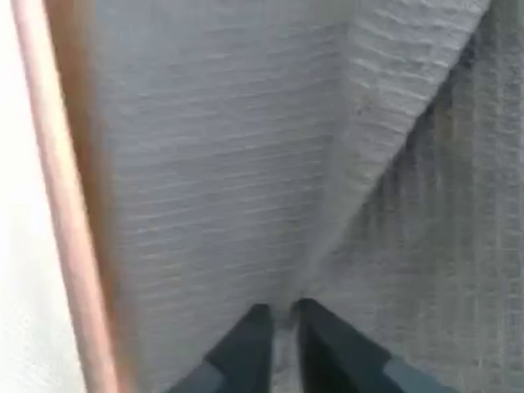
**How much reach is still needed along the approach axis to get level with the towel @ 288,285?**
Close to 1.6 centimeters.

